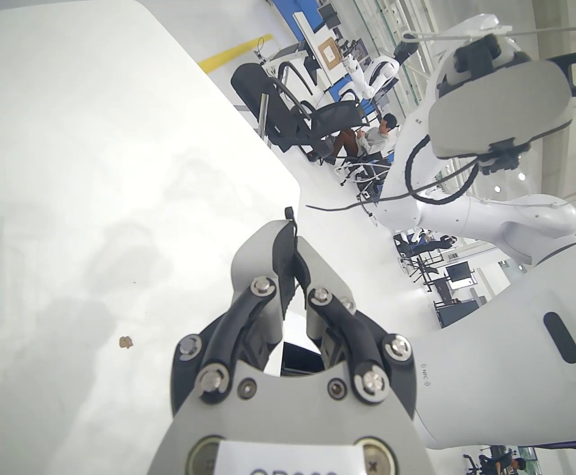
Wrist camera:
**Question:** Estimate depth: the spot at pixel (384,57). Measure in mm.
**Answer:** 2005 millimeters

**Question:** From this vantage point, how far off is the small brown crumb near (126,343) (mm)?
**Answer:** 210 millimeters

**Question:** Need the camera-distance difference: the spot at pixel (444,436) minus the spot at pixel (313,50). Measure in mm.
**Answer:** -1335 millimeters

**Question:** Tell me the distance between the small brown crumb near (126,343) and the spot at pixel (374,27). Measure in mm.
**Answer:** 6498 millimeters

